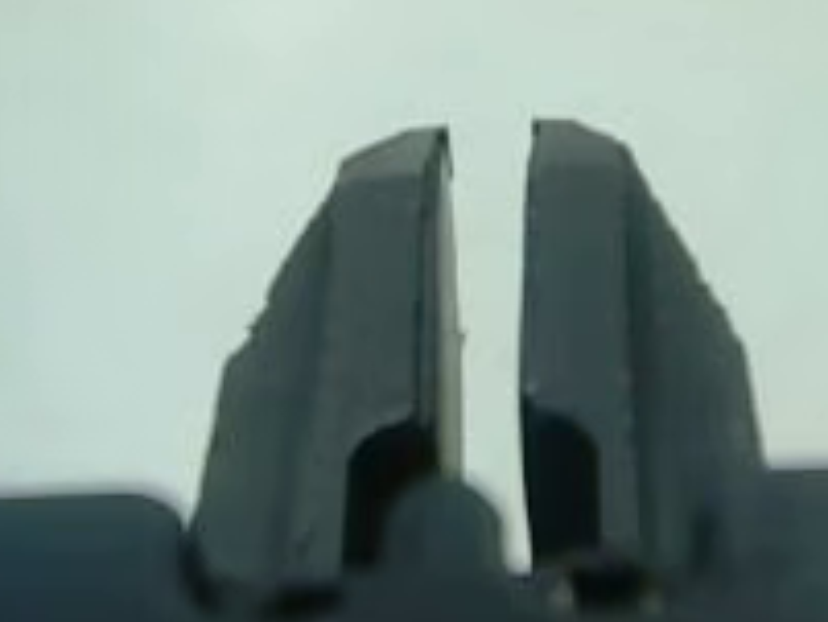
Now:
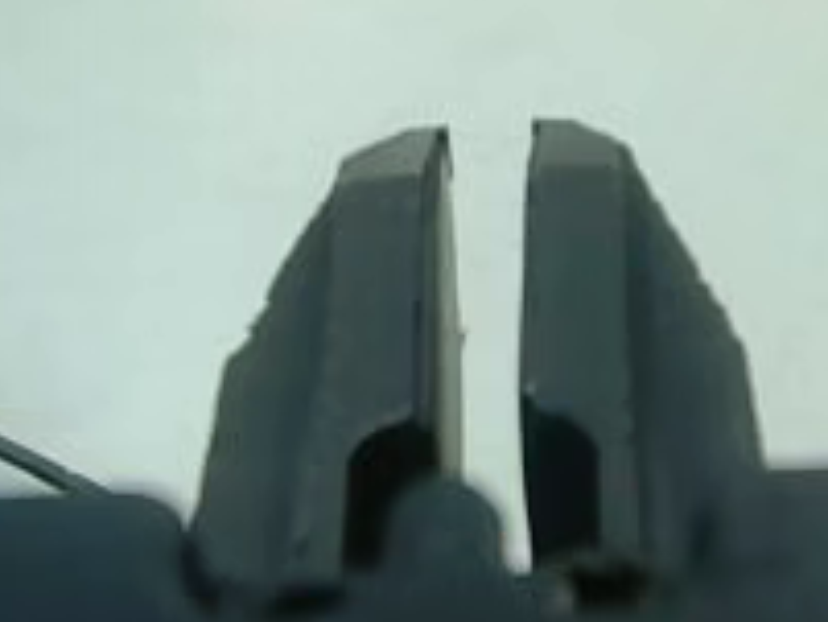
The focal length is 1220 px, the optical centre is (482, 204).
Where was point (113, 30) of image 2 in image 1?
[69, 148]
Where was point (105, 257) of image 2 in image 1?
[68, 388]
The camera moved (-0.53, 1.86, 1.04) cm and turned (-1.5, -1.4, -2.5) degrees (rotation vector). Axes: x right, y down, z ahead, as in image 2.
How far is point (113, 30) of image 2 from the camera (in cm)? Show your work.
In image 1: (69, 148)
Lens distortion: small
Corrected for the turn = (69, 148) rotated by (1.5, 1.4, 2.5) degrees = (105, 99)
Shift in y = 99 - 30 = 69 px
Pixels from centre = 99 - 204 = -105 px
Depth = (focal length * move down - pixels from centre * move ahead) / shift = (1220 * 1.86 - (-105) * 1.04) / 69 = (2269.2 - (-109.2)) / 69 = 2378.4 / 69 = 34.5 cm
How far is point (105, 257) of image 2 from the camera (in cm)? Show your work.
In image 1: (68, 388)
Lens distortion: small
Corrected for the turn = (68, 388) rotated by (1.5, 1.4, 2.5) degrees = (95, 337)
Shift in y = 337 - 257 = 80 px
Pixels from centre = 337 - 204 = 133 px
Depth = (focal length * move down - pixels from centre * move ahead) / shift = (1220 * 1.86 - 133 * 1.04) / 80 = (2269.2 - 138.32) / 80 = 2130.88 / 80 = 26.6 cm
